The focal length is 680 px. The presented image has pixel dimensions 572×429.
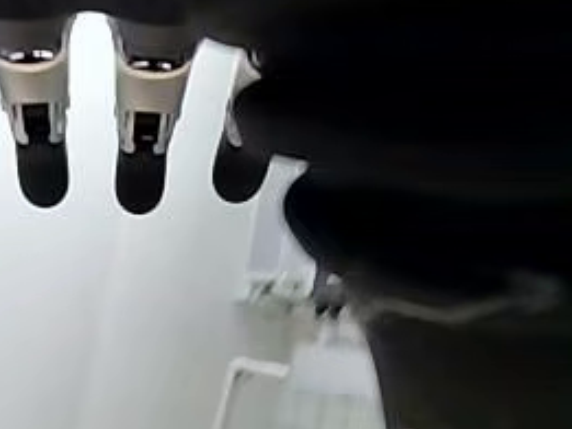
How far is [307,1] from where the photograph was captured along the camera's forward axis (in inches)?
2.33

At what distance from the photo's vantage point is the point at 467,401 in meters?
0.077

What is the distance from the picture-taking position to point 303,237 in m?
0.076

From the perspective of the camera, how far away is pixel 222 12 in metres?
0.066

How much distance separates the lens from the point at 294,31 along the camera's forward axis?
0.062 meters

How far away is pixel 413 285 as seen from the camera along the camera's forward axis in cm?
7.0

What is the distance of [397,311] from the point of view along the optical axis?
74 millimetres

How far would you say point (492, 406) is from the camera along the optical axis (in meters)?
0.076

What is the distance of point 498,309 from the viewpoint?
6.8cm
